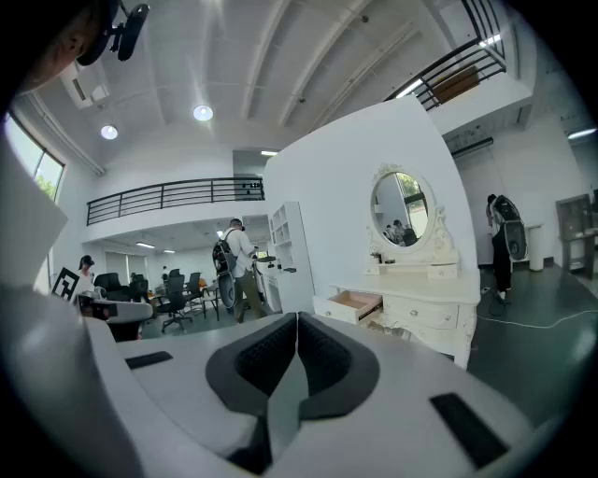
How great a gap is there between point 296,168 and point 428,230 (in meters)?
2.170

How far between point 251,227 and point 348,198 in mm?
3478

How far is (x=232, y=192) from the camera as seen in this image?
13.234 ft

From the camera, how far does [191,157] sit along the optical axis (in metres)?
3.592

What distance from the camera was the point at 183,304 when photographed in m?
2.237

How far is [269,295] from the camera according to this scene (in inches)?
102.35

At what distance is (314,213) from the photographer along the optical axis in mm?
2002

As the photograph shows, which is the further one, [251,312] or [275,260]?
[275,260]

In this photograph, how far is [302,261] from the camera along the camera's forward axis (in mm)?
2227

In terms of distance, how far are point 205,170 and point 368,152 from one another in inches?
188.04

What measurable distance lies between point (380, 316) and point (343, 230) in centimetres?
99.7

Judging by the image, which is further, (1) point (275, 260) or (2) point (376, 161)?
(1) point (275, 260)

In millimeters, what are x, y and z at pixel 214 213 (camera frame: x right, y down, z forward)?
(-2365, -772, 3561)

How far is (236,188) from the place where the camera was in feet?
13.755

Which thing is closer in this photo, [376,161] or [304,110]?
[376,161]

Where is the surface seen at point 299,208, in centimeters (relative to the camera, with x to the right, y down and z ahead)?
(1.0, -55.1, 236.7)

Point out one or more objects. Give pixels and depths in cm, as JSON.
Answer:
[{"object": "drawer", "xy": [354, 302], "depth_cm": 93.8}]

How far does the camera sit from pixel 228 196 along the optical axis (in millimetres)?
3956
